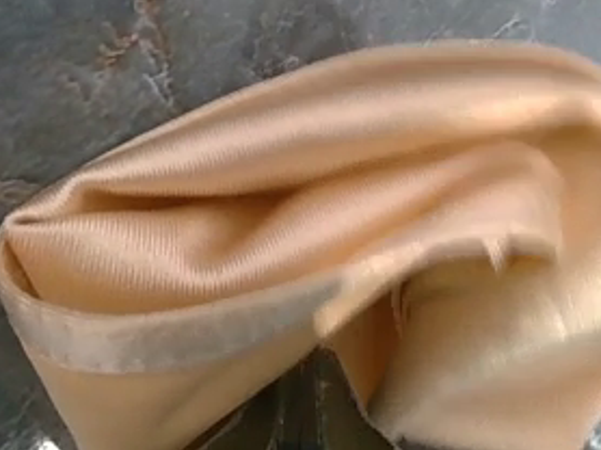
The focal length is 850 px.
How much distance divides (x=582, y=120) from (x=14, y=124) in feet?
0.277

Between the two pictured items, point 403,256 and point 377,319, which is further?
point 377,319

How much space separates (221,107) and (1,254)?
34 mm

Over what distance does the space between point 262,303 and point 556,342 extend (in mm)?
52

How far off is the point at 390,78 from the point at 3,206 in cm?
5.6

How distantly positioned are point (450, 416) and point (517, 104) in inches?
2.02

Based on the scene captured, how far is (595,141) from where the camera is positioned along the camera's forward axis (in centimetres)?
13.5

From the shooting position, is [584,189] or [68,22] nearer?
[68,22]

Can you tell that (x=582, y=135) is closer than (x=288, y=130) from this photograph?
No

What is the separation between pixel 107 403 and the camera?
0.373 ft

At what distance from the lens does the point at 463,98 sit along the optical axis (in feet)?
0.404

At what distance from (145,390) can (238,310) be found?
0.017 meters

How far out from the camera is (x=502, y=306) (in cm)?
13.2

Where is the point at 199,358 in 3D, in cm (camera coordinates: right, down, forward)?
(-1.3, 1.8, 11.1)

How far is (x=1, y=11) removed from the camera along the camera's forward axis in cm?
9.0

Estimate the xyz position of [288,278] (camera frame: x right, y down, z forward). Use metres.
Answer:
(-0.002, 0.007, 0.111)

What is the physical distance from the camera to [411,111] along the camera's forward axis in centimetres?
11.9

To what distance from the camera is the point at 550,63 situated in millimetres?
133

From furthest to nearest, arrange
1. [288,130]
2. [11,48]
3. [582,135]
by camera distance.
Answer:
1. [582,135]
2. [288,130]
3. [11,48]

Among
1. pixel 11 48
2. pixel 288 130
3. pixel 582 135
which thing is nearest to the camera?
pixel 11 48

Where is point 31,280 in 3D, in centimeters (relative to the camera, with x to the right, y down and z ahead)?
(-3.3, 0.7, 10.5)

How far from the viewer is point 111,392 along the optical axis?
11.3cm

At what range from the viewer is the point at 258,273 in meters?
0.110
